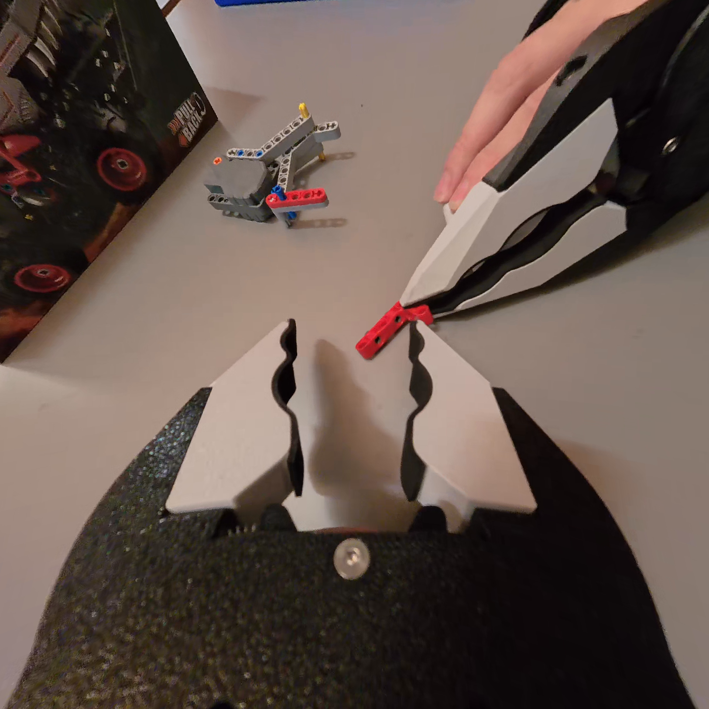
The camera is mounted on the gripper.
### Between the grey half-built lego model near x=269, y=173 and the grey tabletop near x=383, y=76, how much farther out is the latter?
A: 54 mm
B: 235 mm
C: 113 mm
A

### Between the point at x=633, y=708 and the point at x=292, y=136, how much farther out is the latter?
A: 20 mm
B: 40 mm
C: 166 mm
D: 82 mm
C

